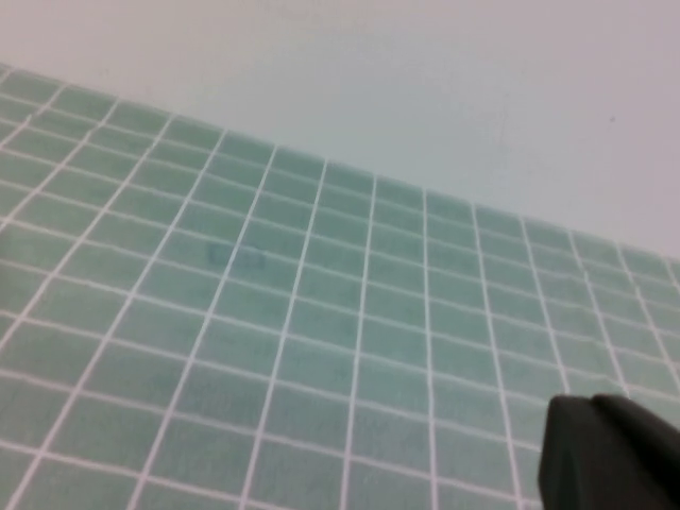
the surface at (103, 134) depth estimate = 533 mm.
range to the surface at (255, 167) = 557 mm.
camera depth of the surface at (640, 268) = 599 mm.
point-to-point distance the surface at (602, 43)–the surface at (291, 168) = 270 mm.
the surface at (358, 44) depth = 526 mm.
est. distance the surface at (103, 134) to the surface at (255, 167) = 126 mm.
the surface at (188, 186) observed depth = 509 mm.
